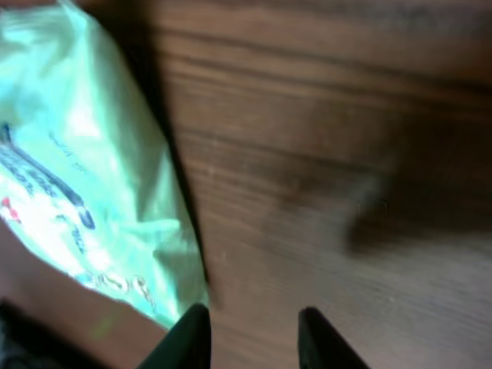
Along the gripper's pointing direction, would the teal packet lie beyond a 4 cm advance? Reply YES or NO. NO.
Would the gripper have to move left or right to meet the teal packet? Left.
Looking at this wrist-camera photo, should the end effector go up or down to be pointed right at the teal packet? Up.
